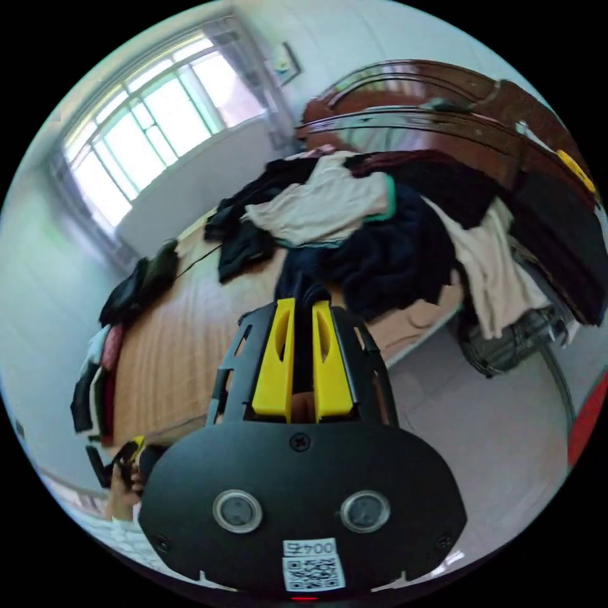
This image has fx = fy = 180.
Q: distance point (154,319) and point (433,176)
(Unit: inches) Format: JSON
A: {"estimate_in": 53.3}
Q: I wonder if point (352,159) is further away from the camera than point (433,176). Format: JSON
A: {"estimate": true}
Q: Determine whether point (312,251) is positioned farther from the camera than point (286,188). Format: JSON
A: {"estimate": false}
